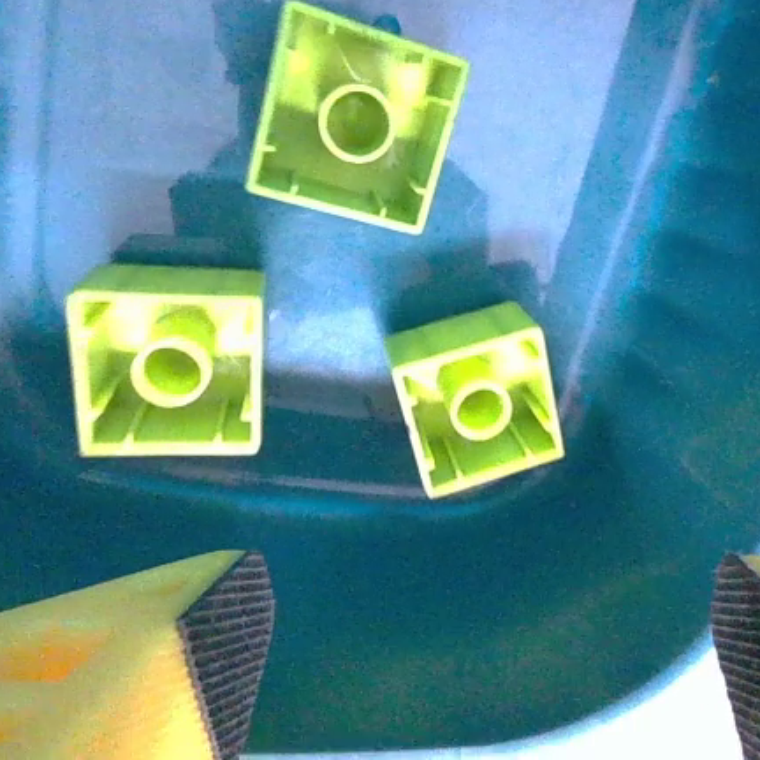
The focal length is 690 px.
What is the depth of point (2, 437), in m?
0.135
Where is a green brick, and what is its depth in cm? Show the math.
Position in the image: (472, 380)
Opposite edges: (456, 318), (502, 477)
Size in pixels = √((502 - 456)² + (477 - 318)²) = 166 px
Actual size ≈ 3.6 cm
Depth = focal length × actual size / size in pixels = 690 × 3.6 / 166 = 15.0 cm
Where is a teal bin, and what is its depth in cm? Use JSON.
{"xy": [711, 109], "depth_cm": 14.9}
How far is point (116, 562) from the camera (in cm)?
13.2
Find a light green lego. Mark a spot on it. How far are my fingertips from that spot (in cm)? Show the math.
Where the fingertips would meet: pixel (491, 588), depth ≈ 9.3 cm
Light green lego: pixel (363, 101), depth ≈ 11.9 cm
Ahead = object depth - fingertip depth = 11.9 - 9.3 = 2.6 cm
Right of the fingertips ≈ -2.2 cm
Down from the fingertips ≈ -7.5 cm
Distance = √(ahead² + right² + down²) = √(2.6² + (-2.2)² + (-7.5)²) = 8.2 cm
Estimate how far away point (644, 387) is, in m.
0.158
